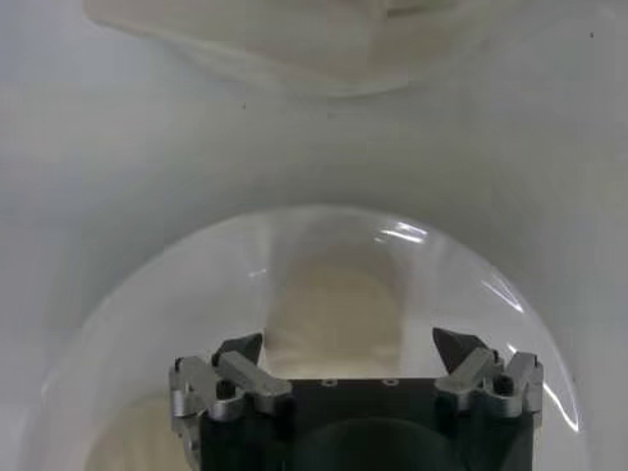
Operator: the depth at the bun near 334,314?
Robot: Its depth is about 9.6 in.
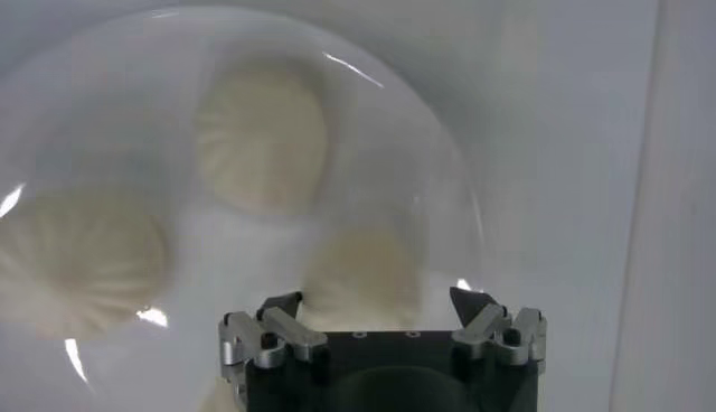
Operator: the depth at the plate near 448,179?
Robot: Its depth is about 9.8 in.
